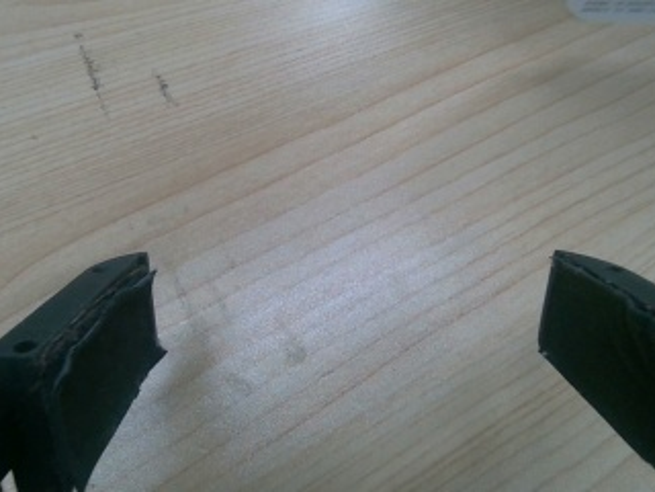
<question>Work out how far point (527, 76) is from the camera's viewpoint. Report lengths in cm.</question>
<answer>About 16.7 centimeters</answer>
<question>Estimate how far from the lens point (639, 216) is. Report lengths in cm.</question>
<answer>About 14.6 centimeters</answer>
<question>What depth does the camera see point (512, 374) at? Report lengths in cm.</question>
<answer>About 12.2 centimeters</answer>
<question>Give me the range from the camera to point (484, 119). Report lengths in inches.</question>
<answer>About 6.2 inches</answer>
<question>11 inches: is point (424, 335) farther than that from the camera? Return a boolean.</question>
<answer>False</answer>
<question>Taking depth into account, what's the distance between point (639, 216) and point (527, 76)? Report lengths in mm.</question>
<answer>About 62 millimeters</answer>
